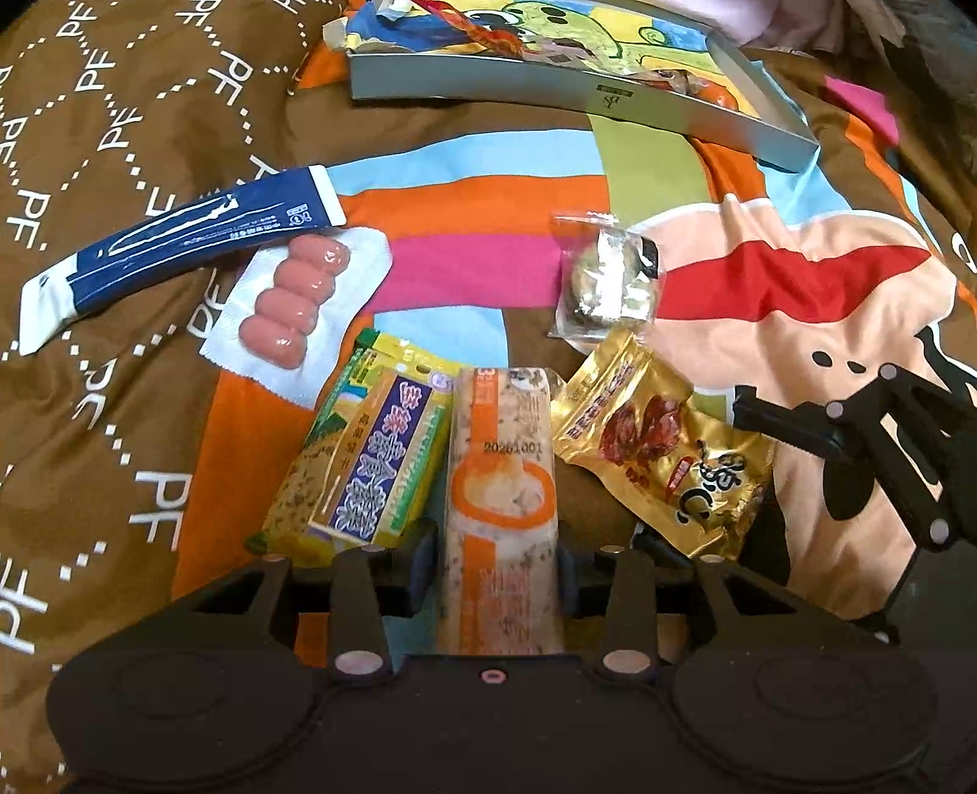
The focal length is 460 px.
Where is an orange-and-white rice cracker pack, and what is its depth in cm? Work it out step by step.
Position in the image: (501, 483)
Opposite edges: (445, 512), (557, 512)
Span in the image = 557 - 445 = 112 px
Physical span ~ 3.3 cm
Depth = focal length * physical span / span in the image = 460 * 3.3 / 112 = 13.6 cm
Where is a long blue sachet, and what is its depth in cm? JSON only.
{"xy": [177, 245], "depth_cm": 15.8}
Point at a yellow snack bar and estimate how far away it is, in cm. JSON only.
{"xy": [367, 465], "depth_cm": 15.7}
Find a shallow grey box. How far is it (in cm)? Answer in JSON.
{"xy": [611, 92], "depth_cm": 22.7}
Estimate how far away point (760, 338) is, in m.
0.235
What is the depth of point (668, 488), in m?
0.167
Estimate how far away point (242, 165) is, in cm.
20.7
